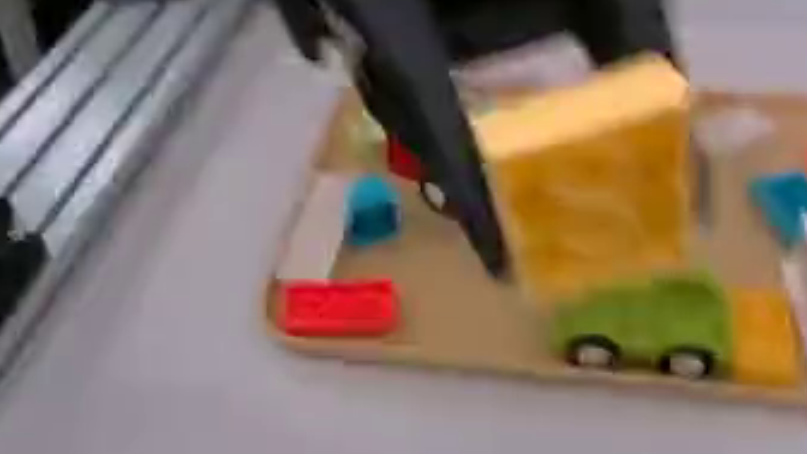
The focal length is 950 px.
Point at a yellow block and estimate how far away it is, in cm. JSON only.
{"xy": [762, 315], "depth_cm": 51.0}
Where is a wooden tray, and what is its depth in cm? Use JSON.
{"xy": [469, 320], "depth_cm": 54.1}
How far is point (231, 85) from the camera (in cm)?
75.6
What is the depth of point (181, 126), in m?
0.71
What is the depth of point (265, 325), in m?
0.54
